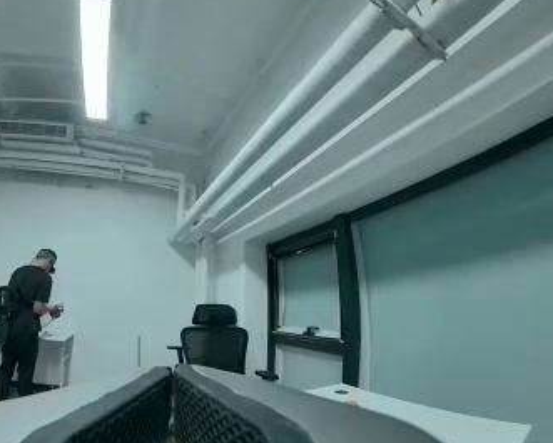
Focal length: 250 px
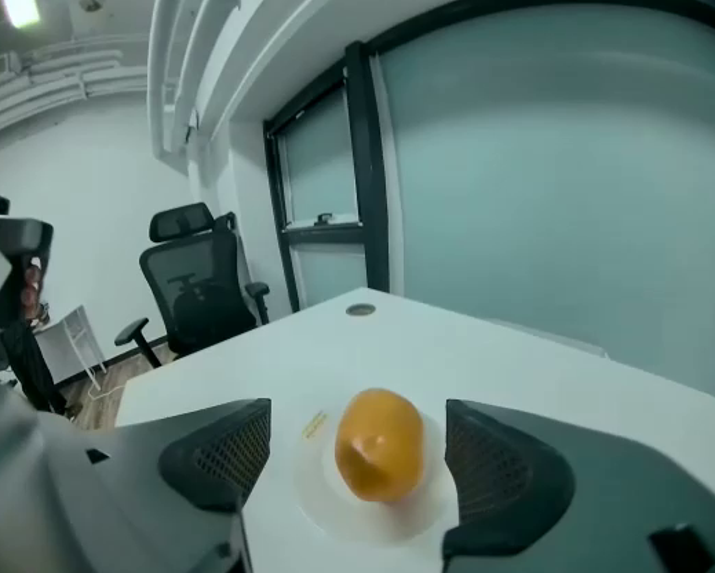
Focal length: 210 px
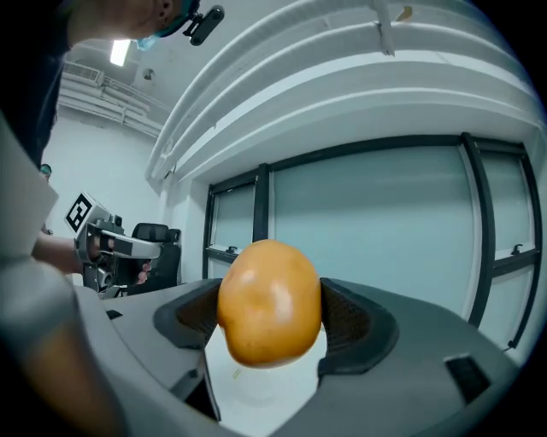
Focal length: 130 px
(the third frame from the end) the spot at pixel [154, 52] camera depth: 6.4ft.
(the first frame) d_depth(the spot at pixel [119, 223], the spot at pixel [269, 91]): 1.7ft.
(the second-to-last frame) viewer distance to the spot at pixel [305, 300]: 5.9ft.
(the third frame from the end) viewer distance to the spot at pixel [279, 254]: 8.4ft.
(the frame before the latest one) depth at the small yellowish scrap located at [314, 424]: 0.7ft.
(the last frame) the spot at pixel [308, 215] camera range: 3.2ft.
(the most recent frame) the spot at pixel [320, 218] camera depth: 3.0ft.
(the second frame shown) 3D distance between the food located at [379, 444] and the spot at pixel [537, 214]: 2.6ft.
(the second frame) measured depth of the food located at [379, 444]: 0.4ft.
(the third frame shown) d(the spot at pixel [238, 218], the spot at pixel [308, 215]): 2.6ft.
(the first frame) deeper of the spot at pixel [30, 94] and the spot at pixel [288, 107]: The spot at pixel [30, 94].
